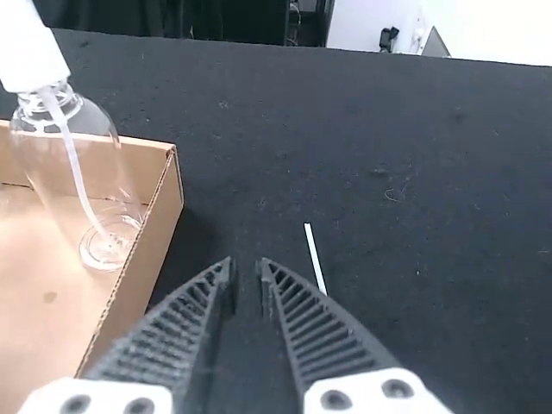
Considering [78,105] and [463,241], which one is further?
[463,241]

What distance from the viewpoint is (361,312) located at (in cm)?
20.7

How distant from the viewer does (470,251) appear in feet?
0.769

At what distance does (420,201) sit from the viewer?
0.840 ft

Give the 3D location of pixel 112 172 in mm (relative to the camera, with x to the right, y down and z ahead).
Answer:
(-74, -14, 184)

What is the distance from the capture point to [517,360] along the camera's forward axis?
7.73 inches

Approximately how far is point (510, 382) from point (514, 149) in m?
0.174

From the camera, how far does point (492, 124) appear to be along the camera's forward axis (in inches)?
12.05

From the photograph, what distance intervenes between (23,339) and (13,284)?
3.4 cm

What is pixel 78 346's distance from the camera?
0.625 ft

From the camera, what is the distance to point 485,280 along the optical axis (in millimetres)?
223

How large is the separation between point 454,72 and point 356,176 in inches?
6.44

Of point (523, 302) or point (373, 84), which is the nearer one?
point (523, 302)

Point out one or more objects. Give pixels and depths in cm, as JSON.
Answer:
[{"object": "thin white tube", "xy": [315, 260], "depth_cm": 22.6}]

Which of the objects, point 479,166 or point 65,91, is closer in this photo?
point 65,91

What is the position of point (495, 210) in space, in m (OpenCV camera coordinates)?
(0.146, 0.005, 0.254)

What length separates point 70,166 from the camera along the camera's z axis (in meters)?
0.171

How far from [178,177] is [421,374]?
166 millimetres
